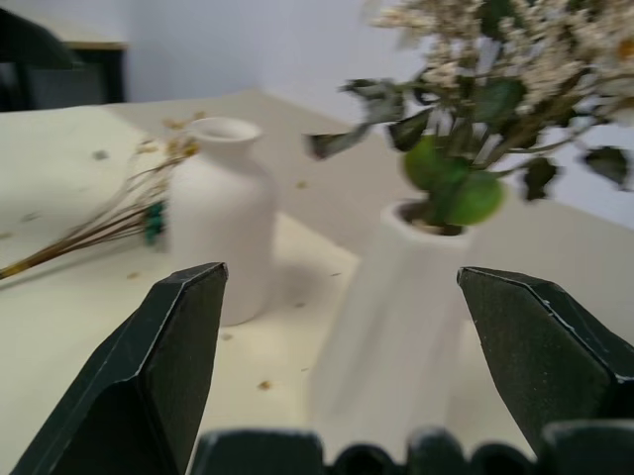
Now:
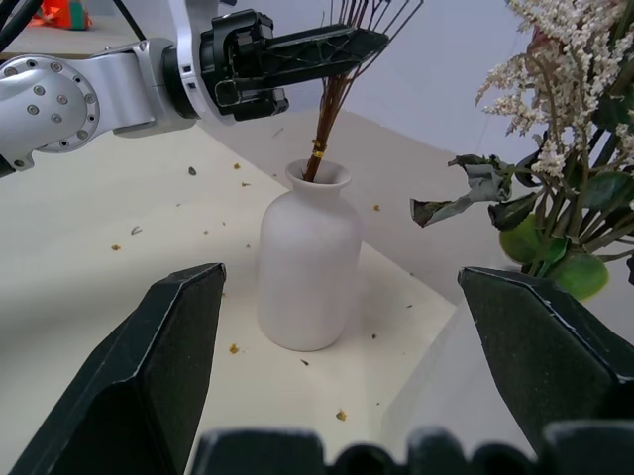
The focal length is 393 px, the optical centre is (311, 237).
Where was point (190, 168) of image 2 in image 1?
[96, 153]
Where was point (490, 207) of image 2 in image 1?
[388, 127]
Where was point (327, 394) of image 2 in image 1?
[251, 366]
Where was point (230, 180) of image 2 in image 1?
[141, 163]
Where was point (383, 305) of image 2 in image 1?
[308, 274]
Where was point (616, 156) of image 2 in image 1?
[502, 58]
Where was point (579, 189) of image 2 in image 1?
[470, 100]
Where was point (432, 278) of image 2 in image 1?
[356, 246]
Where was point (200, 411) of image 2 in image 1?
on the gripper
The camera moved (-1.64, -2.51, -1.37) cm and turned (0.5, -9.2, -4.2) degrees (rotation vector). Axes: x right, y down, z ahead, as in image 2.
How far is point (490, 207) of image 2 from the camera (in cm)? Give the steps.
Match in image 1: (388, 127)
Lens distortion: small
Corrected for the turn = (388, 127) rotated by (-0.5, 9.2, 4.2) degrees = (464, 134)
Parallax in y = 134 - 207 = -73 px
Pixels from centre = 134 - 237 = -103 px
Depth = (focal length * move down - pixels from centre * move ahead) / parallax = (393 * (-2.51) - (-103) * (-1.37)) / (-73) = (-986.43 - 141.11) / (-73) = -1127.54 / (-73) = 15.4 cm
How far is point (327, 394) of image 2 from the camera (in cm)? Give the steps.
Match in image 1: (251, 366)
Lens distortion: small
Corrected for the turn = (251, 366) rotated by (-0.5, 9.2, 4.2) degrees = (305, 366)
Parallax in y = 366 - 394 = -28 px
Pixels from centre = 366 - 237 = 129 px
Depth = (focal length * move down - pixels from centre * move ahead) / parallax = (393 * (-2.51) - 129 * (-1.37)) / (-28) = (-986.43 - (-176.73)) / (-28) = -809.7 / (-28) = 28.9 cm
